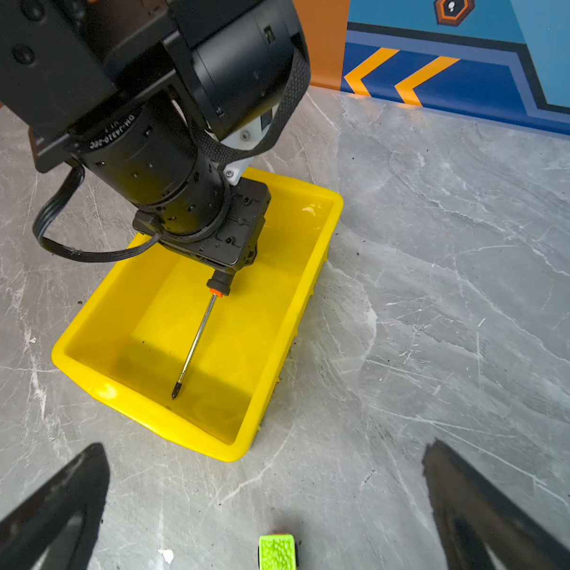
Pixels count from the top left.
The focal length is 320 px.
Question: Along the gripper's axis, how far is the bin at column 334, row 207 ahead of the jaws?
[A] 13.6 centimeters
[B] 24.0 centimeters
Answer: B

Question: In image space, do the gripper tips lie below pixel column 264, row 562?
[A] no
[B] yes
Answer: A

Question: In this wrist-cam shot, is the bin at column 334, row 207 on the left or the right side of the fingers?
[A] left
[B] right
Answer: B

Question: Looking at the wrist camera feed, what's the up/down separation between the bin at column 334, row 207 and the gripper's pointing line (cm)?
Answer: up: 0.3 centimeters

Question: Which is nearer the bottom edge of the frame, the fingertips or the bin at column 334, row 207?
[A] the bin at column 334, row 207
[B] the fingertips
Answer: B

